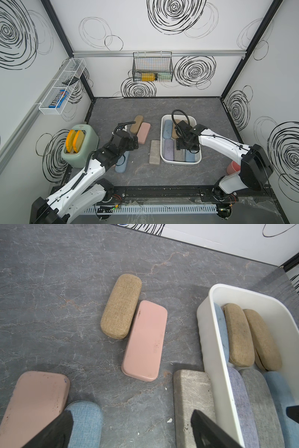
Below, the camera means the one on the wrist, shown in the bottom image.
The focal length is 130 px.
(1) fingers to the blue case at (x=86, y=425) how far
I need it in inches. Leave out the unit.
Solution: 5.0
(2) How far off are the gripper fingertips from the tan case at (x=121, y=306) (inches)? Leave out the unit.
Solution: 8.4
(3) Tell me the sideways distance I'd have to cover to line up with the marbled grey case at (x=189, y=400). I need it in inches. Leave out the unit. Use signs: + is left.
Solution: -4.0
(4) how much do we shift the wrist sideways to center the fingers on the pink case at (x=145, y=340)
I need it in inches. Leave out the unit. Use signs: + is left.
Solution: -1.0
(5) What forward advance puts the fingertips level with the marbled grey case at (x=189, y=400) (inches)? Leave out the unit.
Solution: 4.0
